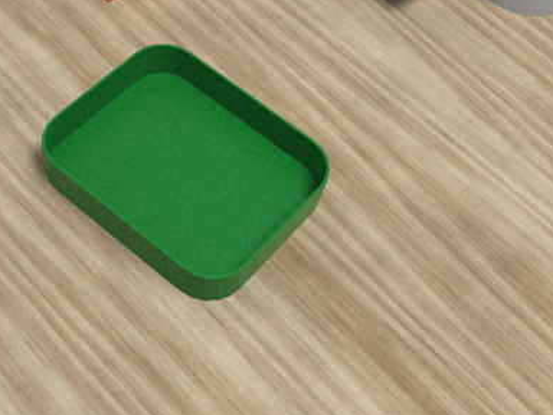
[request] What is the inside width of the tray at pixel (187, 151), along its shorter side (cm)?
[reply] 10
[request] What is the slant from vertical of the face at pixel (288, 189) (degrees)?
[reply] 90
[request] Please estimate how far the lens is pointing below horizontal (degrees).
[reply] 57
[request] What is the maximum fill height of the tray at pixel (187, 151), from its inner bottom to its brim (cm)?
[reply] 2
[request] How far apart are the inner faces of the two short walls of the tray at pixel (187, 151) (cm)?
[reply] 12
